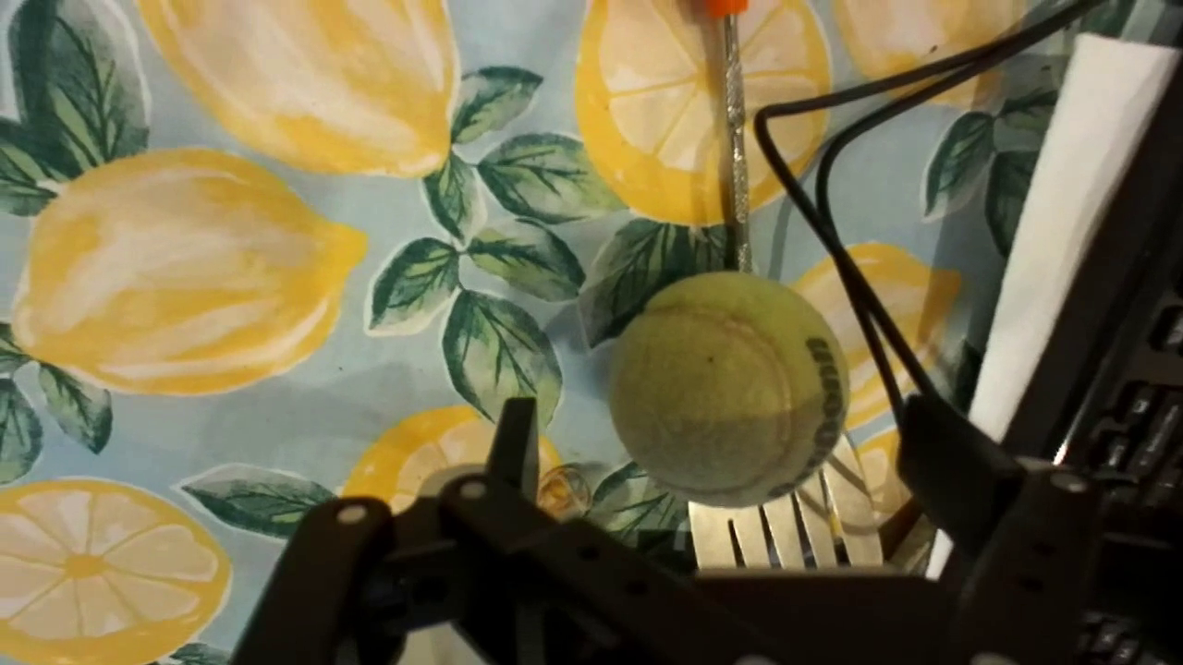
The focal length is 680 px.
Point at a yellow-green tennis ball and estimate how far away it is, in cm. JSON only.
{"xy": [730, 388], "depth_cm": 16.2}
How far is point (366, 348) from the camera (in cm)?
20.2
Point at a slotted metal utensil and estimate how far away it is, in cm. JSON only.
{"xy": [786, 526], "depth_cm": 23.4}
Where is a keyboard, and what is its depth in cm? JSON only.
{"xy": [1147, 444], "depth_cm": 23.6}
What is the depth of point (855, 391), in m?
0.244
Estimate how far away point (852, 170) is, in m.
0.213
